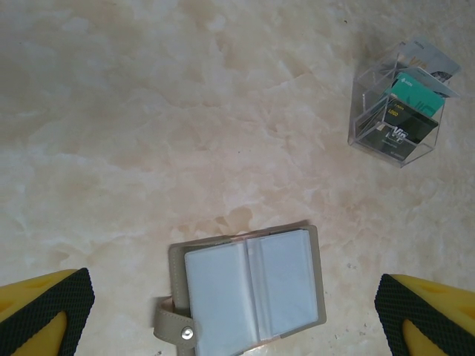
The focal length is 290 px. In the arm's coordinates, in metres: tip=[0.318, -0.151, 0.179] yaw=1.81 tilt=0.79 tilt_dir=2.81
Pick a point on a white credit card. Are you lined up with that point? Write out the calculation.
White credit card: at (418, 73)
Spot straight below the gripper: (136, 255)
Offset right in the image ≈ 0.294 m
Offset up in the image ≈ 0.204 m
Image right, in the arm's axes = (cos(yaw), sin(yaw)) = (cos(1.81), sin(1.81)) = (-0.237, 0.972)
Image up, in the arm's axes = (-sin(yaw), cos(yaw)) = (-0.972, -0.237)
Move = offset right × image right + offset up × image up = 0.294 × (-0.237, 0.972) + 0.204 × (-0.972, -0.237) = (-0.268, 0.237) m
Goal = tip + move = (0.318, -0.151) + (-0.268, 0.237) = (0.050, 0.086) m
Length of the move = √((-0.268)² + 0.237²) = 0.358 m
Lined up (within 0.02 m)? 0.358 ≥ 0.02, so no
